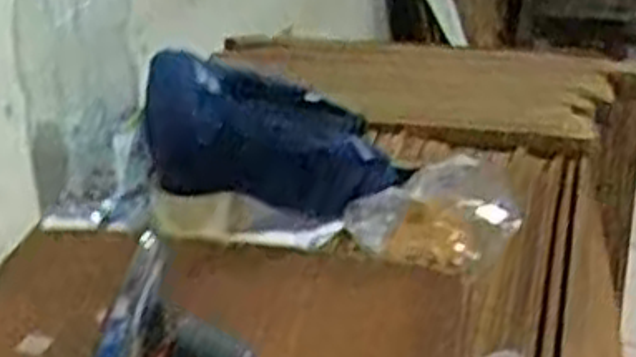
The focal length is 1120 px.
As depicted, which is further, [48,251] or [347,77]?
[347,77]

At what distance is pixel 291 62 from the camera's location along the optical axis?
5.354 feet

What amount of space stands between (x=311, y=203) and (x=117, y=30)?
0.871 feet

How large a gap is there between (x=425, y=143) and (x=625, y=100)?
1.330 feet

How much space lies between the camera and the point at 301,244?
1172 millimetres

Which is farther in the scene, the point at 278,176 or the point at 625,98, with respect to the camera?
the point at 625,98

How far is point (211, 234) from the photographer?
1.17 metres

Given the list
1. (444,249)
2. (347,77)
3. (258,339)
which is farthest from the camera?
(347,77)

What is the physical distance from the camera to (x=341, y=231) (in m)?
1.16

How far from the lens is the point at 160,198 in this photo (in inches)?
47.32

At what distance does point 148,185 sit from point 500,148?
0.45 metres

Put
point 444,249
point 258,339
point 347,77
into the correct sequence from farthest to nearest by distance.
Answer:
point 347,77 → point 444,249 → point 258,339

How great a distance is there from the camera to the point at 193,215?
1183 mm

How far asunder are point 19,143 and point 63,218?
0.10 metres

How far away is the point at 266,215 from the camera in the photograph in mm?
1166

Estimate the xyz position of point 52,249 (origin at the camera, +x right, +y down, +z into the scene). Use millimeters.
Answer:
(-281, 75, 1202)

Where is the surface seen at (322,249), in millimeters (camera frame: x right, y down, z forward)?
(5, 75, 1172)

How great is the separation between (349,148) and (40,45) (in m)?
0.34

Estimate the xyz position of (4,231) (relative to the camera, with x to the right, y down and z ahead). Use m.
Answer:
(-0.316, 0.053, 1.143)

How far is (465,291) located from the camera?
1077 mm

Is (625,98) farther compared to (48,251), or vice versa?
(625,98)

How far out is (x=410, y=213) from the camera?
115.7 cm

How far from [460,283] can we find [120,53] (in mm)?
413
